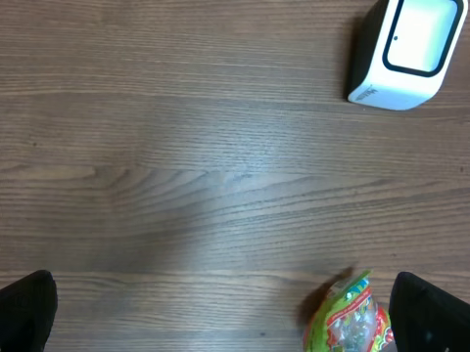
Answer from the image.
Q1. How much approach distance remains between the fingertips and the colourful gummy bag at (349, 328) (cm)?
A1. 17.2

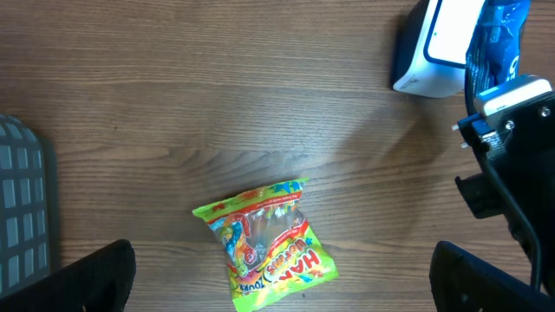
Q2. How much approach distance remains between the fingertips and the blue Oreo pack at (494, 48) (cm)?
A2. 20.2

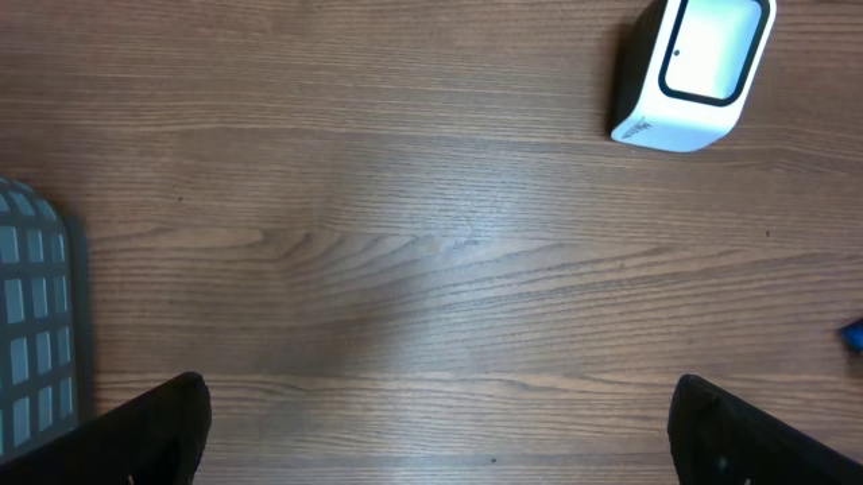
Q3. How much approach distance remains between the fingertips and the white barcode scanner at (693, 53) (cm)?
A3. 30.2

